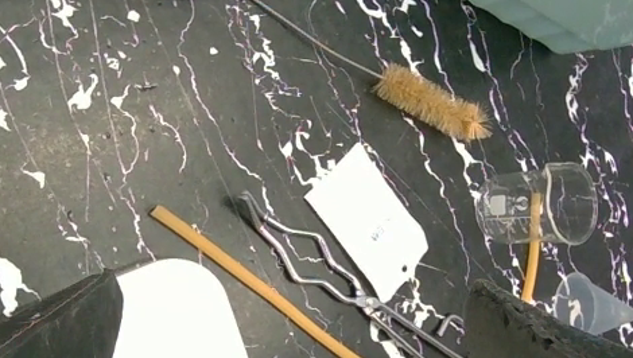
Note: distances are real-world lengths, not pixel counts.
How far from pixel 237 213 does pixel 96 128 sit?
9.3cm

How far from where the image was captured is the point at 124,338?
287mm

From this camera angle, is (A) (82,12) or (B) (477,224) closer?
(A) (82,12)

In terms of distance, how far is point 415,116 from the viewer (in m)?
0.417

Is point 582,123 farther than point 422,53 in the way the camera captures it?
Yes

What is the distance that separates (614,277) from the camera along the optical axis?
0.553 meters

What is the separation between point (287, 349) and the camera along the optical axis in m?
0.353

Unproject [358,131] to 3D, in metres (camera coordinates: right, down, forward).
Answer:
(0.028, -0.032, 0.400)

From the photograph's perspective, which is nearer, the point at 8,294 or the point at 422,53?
the point at 8,294

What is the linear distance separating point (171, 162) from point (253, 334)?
11.2 cm

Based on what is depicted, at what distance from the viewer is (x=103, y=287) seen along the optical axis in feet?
0.444

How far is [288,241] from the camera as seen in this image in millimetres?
361

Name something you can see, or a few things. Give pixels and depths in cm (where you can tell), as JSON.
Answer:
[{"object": "plastic funnel", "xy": [591, 304], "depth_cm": 53.0}, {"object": "brown brush", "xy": [430, 104], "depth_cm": 41.2}, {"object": "small glass beaker", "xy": [538, 197]}, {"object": "white packet", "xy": [367, 221], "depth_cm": 39.2}]

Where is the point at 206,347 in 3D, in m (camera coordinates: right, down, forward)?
(-0.060, 0.093, 0.313)

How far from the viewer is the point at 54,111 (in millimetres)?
293

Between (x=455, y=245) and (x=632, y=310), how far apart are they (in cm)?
24.9

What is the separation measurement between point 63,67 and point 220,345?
0.554 ft

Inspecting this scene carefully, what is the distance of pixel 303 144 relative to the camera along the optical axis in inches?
14.73
